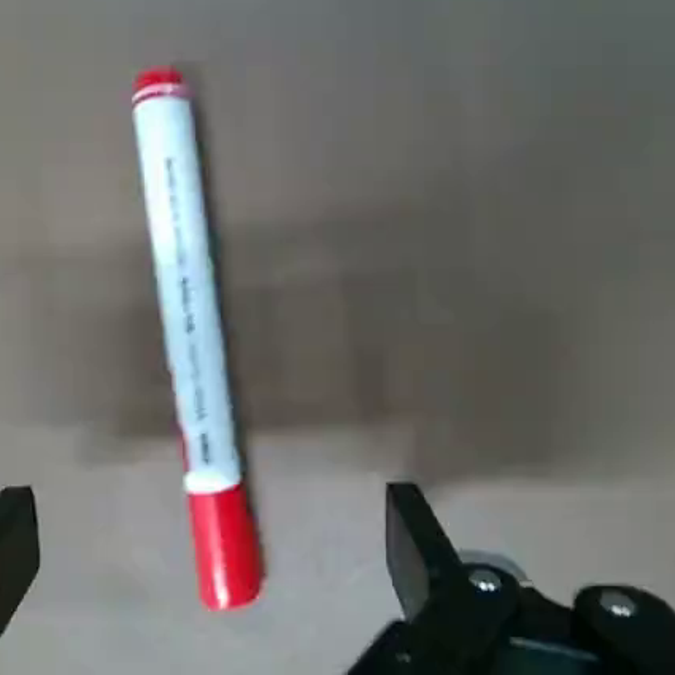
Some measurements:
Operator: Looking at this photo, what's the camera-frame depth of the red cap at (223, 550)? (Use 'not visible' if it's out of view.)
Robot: 6.1 inches
